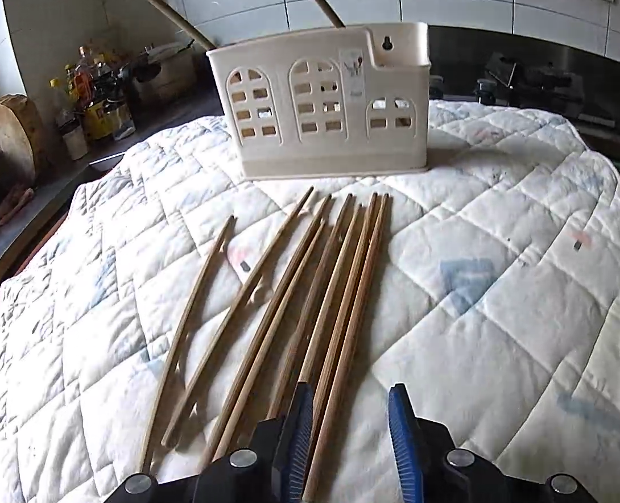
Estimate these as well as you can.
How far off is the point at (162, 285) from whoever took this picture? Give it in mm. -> approximately 253 millimetres
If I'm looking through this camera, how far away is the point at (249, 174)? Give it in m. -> approximately 0.355 metres
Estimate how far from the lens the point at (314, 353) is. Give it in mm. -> approximately 178 millimetres
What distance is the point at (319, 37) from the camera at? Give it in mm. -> approximately 244 millimetres
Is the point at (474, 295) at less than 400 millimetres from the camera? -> yes
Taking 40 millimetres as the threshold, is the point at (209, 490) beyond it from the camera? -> yes
